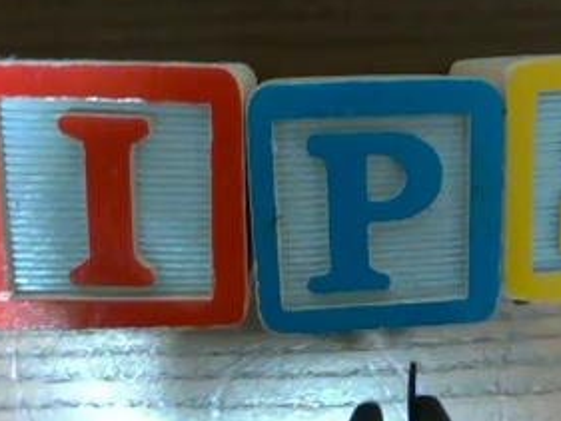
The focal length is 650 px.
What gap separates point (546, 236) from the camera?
0.247 ft

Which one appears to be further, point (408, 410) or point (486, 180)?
point (408, 410)

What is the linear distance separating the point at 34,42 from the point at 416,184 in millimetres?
63

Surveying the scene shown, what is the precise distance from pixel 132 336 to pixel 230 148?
0.168ft

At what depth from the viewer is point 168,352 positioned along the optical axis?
0.369 feet

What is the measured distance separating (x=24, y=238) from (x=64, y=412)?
0.05 metres

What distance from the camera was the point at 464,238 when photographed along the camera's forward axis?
75 millimetres

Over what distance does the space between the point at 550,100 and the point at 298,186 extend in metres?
0.03

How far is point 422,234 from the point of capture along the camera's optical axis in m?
0.07

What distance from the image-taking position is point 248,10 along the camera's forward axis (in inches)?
3.94

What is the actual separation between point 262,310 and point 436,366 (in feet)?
0.16

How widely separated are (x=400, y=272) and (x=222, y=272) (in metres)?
0.02

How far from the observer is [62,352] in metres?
0.11

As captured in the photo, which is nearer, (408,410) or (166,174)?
(166,174)

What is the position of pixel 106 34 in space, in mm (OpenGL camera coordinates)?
(-25, 26, -102)

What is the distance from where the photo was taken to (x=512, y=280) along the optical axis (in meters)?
0.08

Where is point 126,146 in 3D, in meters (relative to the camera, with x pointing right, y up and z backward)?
(-0.016, 0.007, -0.074)

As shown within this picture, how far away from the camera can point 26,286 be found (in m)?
0.08

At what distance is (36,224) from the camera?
76mm

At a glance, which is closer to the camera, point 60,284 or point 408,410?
point 60,284

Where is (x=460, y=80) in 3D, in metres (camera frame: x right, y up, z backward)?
(0.020, 0.015, -0.071)
